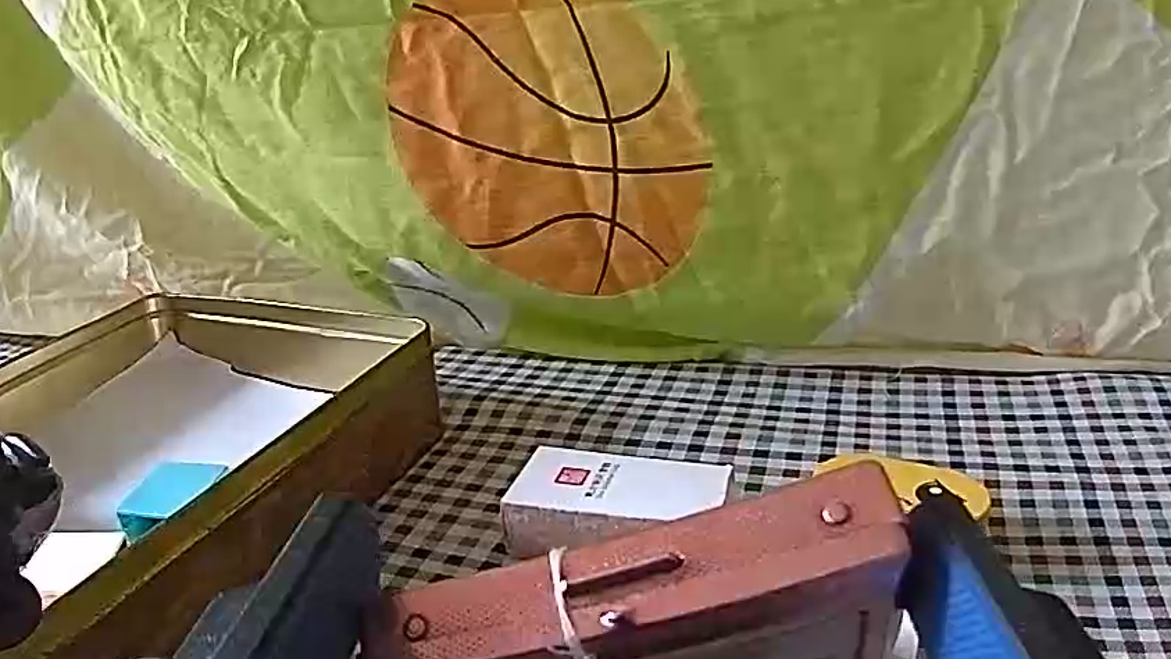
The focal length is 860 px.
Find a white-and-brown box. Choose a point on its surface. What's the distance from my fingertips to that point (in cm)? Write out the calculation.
Where the fingertips would meet: pixel (642, 513), depth: about 12.9 cm
White-and-brown box: pixel (567, 498), depth: about 28.8 cm
Ahead = object depth - fingertip depth = 28.8 - 12.9 = 15.9 cm
Right of the fingertips: about -2.5 cm
Down from the fingertips: about 4.0 cm
Distance = sqrt(ahead^2 + right^2 + down^2) = sqrt(15.9^2 + (-2.5)^2 + 4.0^2) = 16.6 cm
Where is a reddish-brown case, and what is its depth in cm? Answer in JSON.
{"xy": [767, 598], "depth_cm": 9.8}
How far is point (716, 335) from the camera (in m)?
0.42
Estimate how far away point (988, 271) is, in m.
0.39
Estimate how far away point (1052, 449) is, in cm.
33.9
